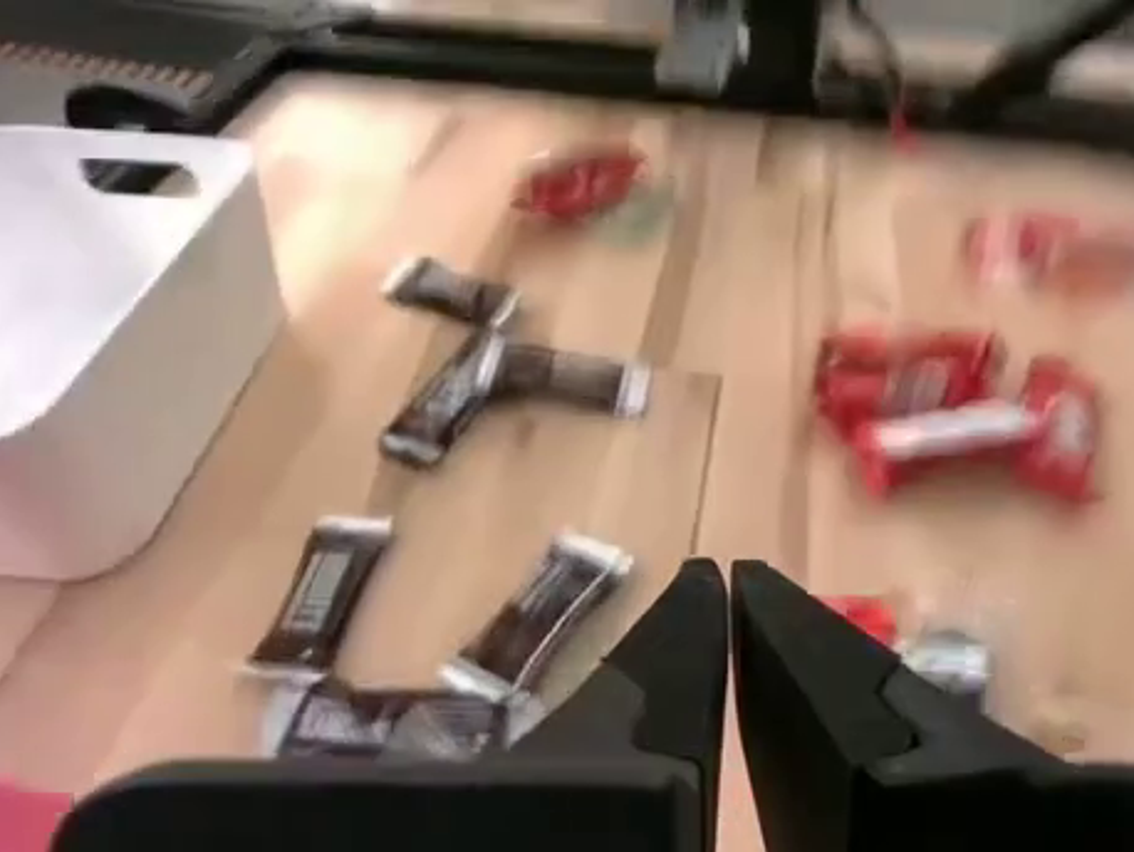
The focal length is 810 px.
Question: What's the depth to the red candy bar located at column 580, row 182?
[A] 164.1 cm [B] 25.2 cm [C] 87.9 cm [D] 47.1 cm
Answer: D

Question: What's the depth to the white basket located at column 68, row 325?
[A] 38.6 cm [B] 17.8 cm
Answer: A

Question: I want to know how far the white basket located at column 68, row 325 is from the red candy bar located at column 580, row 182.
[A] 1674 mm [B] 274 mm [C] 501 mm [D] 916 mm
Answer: B

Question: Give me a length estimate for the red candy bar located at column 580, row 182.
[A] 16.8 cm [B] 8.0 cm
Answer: B

